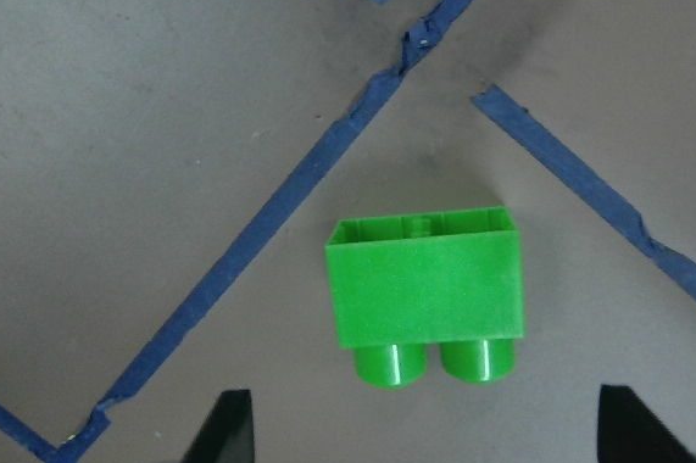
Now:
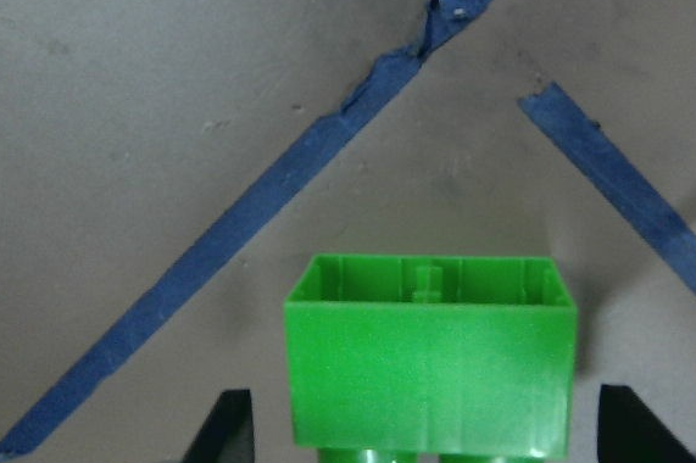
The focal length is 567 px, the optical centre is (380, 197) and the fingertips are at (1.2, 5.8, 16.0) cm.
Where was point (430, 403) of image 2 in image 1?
[428, 306]
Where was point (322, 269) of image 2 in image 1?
[346, 229]
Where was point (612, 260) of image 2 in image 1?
[548, 205]
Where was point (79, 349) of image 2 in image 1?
[169, 310]
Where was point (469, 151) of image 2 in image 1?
[441, 137]
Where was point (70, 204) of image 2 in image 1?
[158, 200]
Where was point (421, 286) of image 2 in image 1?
[416, 233]
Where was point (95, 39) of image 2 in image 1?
[171, 81]
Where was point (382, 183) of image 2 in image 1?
[382, 165]
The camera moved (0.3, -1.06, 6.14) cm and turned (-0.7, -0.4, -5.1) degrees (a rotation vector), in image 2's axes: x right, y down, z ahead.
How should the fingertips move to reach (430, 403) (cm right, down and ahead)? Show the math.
Match in image 1: (428, 306)
Lens distortion: small
Without the rotation = (428, 306) rotated by (0.7, 0.4, 5.1) degrees = (422, 303)
Parallax in y = 303 - 403 = -100 px
Pixels from centre = 303 - 197 = 106 px
Depth = (focal length × move down - pixels from centre × move ahead) / parallax = (567 × (-1.06) - 106 × 6.14) / (-100) = (-601.02 - 650.84) / (-100) = -1251.86 / (-100) = 12.5 cm
Right of the camera = (x - centre x) × depth / focal length = (430 - 380) × 12.5 / 567 = 1.1 cm
Down from the camera = (y - centre y) × depth / focal length = (403 - 197) × 12.5 / 567 = 4.5 cm
From the fingertips = (right, down, depth) - fingertips = (1.1, 4.5, 12.5) - (1.2, 5.8, 16.0) = (-0.1, -1.3, -3.5) cm
Between the fingers? maybe
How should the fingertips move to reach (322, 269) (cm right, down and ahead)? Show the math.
Match in image 1: (346, 229)
Lens distortion: small
Without the rotation = (346, 229) rotated by (0.7, 0.4, 5.1) degrees = (348, 219)
Parallax in y = 219 - 269 = -50 px
Pixels from centre = 219 - 197 = 22 px
Depth = (focal length × move down - pixels from centre × move ahead) / parallax = (567 × (-1.06) - 22 × 6.14) / (-50) = (-601.02 - 135.08) / (-50) = -736.1 / (-50) = 14.7 cm
Right of the camera = (x - centre x) × depth / focal length = (322 - 380) × 14.7 / 567 = -1.5 cm
Down from the camera = (y - centre y) × depth / focal length = (269 - 197) × 14.7 / 567 = 1.9 cm
From the fingertips = (right, down, depth) - fingertips = (-1.5, 1.9, 14.7) - (1.2, 5.8, 16.0) = (-2.7, -3.9, -1.3) cm
Between the fingers? no
